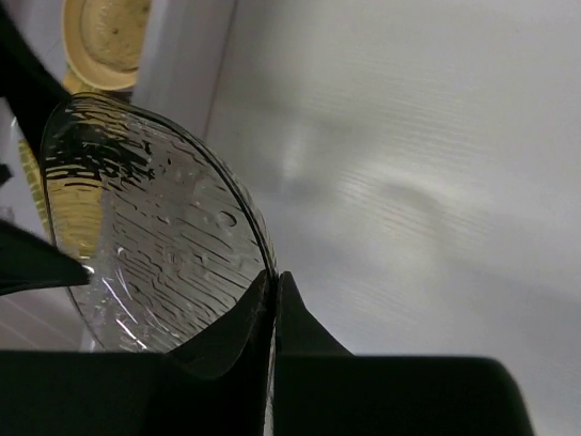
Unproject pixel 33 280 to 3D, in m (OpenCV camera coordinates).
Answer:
(-0.112, 0.027, 0.181)

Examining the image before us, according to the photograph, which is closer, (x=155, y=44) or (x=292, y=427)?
(x=292, y=427)

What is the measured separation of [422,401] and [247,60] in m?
0.40

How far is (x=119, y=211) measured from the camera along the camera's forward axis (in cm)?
17.5

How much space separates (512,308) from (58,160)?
11.45 inches

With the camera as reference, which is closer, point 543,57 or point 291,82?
point 543,57

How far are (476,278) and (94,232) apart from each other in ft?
0.83

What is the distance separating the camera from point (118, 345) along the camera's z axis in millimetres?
198

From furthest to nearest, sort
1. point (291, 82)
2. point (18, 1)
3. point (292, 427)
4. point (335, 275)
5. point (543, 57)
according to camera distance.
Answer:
point (18, 1) → point (291, 82) → point (335, 275) → point (543, 57) → point (292, 427)

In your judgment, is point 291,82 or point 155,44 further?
point 291,82

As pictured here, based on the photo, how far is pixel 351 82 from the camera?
1.147 ft

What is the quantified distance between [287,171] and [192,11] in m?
0.15

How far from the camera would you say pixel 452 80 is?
0.31 m

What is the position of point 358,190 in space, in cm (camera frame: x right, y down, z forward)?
(5.5, -2.2, 34.4)

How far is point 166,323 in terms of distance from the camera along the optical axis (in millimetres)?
183

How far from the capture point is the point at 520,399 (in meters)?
0.03

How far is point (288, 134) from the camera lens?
375 millimetres

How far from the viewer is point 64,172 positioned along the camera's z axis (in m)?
0.18

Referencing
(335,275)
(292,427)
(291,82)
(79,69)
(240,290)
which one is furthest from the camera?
(79,69)

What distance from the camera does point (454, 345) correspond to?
0.30m

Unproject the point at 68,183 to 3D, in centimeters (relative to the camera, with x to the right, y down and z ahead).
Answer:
(-9.7, -1.5, 18.2)

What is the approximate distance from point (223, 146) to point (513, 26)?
258 mm

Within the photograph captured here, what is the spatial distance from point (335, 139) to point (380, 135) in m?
0.04
